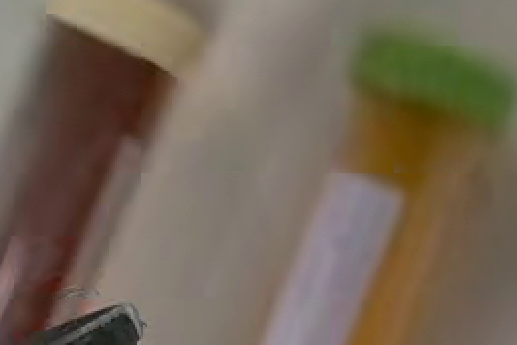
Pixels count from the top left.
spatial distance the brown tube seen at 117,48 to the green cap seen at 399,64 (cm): 5.9
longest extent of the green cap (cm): 3.4
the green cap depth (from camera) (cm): 15.5
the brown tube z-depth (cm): 16.2
